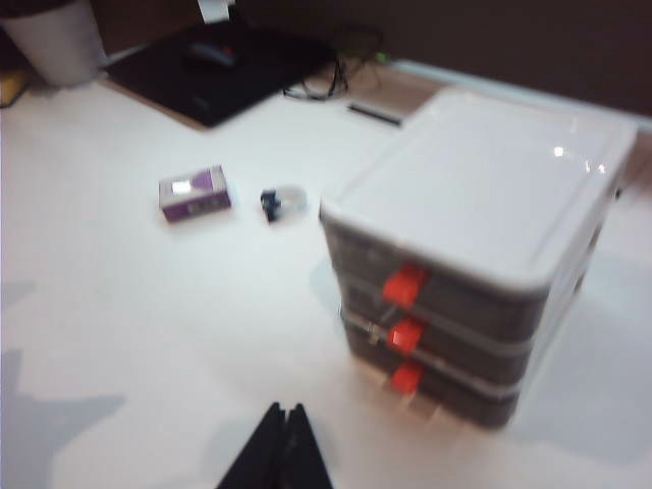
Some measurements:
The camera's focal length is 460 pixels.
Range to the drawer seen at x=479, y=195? about 25.3 centimeters
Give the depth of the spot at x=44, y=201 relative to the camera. about 61.4 centimeters
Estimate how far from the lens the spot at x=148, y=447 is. about 33.5 centimeters
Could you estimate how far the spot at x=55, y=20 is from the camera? about 81.8 centimeters
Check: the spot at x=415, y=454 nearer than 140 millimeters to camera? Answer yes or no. no
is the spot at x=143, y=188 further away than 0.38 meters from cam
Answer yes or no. yes
